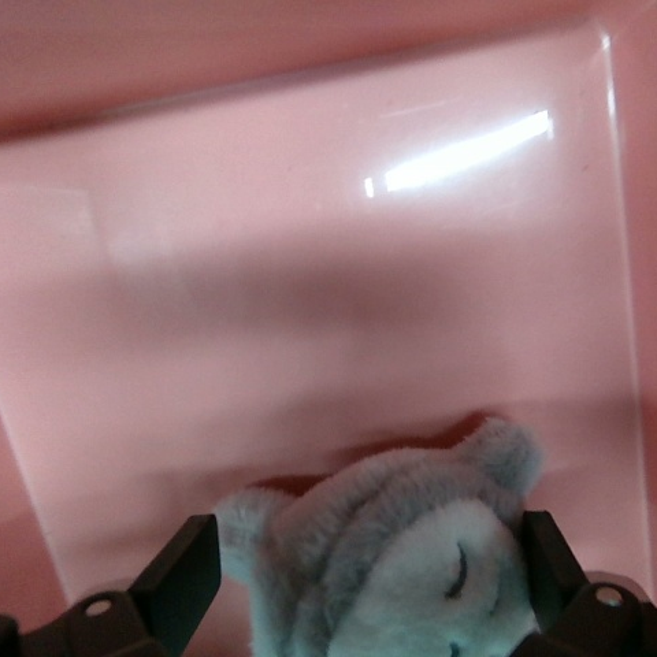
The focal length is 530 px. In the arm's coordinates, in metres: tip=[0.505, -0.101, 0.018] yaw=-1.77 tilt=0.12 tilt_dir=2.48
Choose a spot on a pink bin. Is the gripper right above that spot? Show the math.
Pink bin: at (279, 236)
Going straight down, the gripper lands at: (370, 523)
Gap right in the image ≈ -0.029 m
Gap up in the image ≈ 0.087 m
Image right, in the arm's axes = (cos(yaw), sin(yaw)) = (cos(-1.77), sin(-1.77)) = (-0.198, -0.980)
Image up, in the arm's axes = (-sin(yaw), cos(yaw)) = (0.980, -0.198)
Move = gap right × image right + gap up × image up = -0.029 × (-0.198, -0.980) + 0.087 × (0.980, -0.198) = (0.091, 0.011) m
New position = tip + move = (0.505, -0.101) + (0.091, 0.011) = (0.596, -0.090) m
Distance to move = √(0.091² + 0.011²) = 0.092 m
Lined up (within 0.02 m)? 0.092 ≥ 0.02, so no
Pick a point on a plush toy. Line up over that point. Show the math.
Plush toy: at (394, 560)
Going straight down, the gripper lands at: (370, 523)
Gap right in the image ≈ 0.009 m
Gap up in the image ≈ 0.007 m (measured in the arm's xy plane; from this camera angle, the point appears below the landing spot)
Image right, in the arm's axes = (cos(yaw), sin(yaw)) = (cos(-1.77), sin(-1.77)) = (-0.198, -0.980)
Image up, in the arm's axes = (-sin(yaw), cos(yaw)) = (0.980, -0.198)
Move = gap right × image right + gap up × image up = 0.009 × (-0.198, -0.980) + 0.007 × (0.980, -0.198) = (0.005, -0.010) m
New position = tip + move = (0.505, -0.101) + (0.005, -0.010) = (0.510, -0.111) m
Distance to move = √(0.005² + (-0.010)²) = 0.011 m
Lined up already (within 0.02 m)? 0.011 < 0.02, so yes
